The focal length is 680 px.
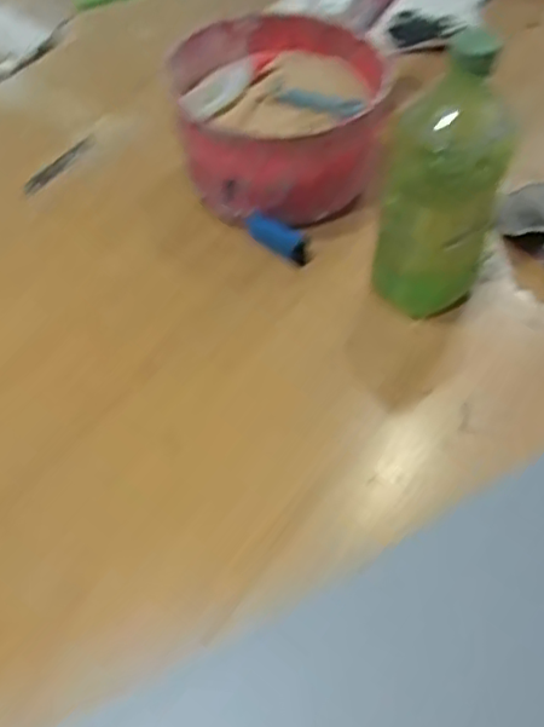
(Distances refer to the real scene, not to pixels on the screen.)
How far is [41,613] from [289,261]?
344mm

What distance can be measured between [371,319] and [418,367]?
0.055 m

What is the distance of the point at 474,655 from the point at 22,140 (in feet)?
2.082

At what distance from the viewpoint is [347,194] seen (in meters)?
0.617

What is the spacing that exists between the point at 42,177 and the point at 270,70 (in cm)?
25.0

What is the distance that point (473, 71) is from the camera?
0.423 m

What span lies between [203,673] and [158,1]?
811mm

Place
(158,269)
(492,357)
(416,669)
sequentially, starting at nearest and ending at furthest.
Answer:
(416,669), (492,357), (158,269)

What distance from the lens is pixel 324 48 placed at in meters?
0.649

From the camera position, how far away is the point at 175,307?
22.07 inches

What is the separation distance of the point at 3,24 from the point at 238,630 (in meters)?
0.788

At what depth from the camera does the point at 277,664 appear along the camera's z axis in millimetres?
403

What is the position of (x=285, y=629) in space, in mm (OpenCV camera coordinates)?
(9, 163, 413)

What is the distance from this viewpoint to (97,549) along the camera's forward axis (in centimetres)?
44.7

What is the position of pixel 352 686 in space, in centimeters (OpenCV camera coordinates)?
(4.8, 19.2, 39.8)

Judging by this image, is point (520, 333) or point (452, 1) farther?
point (452, 1)

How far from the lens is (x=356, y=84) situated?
2.144ft

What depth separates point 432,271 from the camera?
524 millimetres

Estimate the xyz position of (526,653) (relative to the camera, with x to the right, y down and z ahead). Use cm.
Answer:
(14.6, 16.6, 38.4)

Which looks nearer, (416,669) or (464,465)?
(416,669)

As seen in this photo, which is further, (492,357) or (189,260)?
(189,260)

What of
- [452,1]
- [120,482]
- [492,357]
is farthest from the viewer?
[452,1]

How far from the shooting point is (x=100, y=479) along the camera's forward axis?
481 mm
